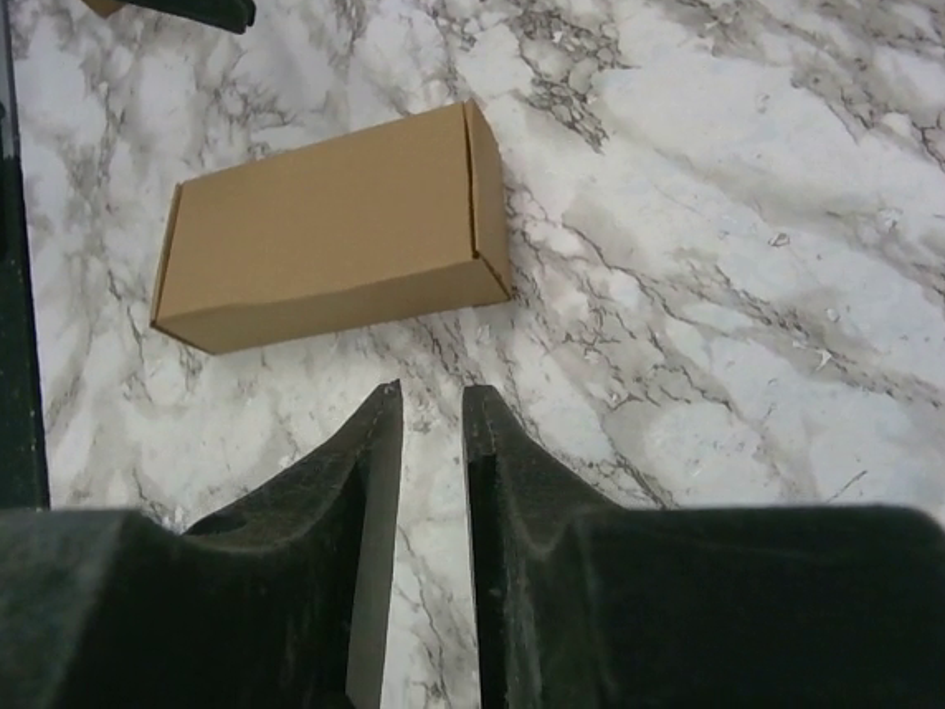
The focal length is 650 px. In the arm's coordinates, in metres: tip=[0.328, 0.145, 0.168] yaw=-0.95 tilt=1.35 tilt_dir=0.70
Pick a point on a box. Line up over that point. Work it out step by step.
Box: pixel (377, 225)
Where the gripper would land: (556, 506)
Offset right in the image ≈ -0.067 m
Offset up in the image ≈ 0.127 m
Image right, in the arm's axes = (cos(yaw), sin(yaw)) = (cos(-0.95), sin(-0.95)) = (0.582, -0.813)
Image up, in the arm's axes = (-sin(yaw), cos(yaw)) = (0.813, 0.582)
Move = offset right × image right + offset up × image up = -0.067 × (0.582, -0.813) + 0.127 × (0.813, 0.582) = (0.064, 0.128) m
New position = tip + move = (0.328, 0.145) + (0.064, 0.128) = (0.392, 0.273) m
Distance to move = √(0.064² + 0.128²) = 0.143 m
Already lined up (within 0.02 m)? 0.143 ≥ 0.02, so no
